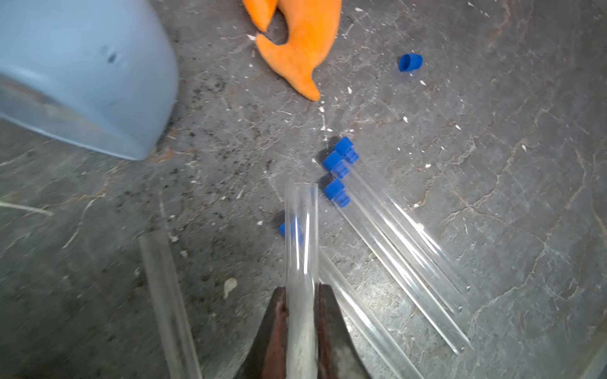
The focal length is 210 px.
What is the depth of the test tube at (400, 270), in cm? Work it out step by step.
Real size ≈ 16.1 cm
Edge pixels: (330, 183), (465, 349)
Size in pixels = √((465 - 330)² + (349 - 183)²) = 214 px
Depth = focal length · real size / size in pixels = 210 · 16.1 / 214 = 15.8 cm
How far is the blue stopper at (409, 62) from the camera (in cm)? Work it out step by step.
Real size ≈ 2.3 cm
Edge pixels: (399, 62), (422, 62)
Size in pixels = 422 - 399 = 23 px
Depth = focal length · real size / size in pixels = 210 · 2.3 / 23 = 21.0 cm
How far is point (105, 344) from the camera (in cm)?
13.1
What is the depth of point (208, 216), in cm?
15.9
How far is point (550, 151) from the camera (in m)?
0.233
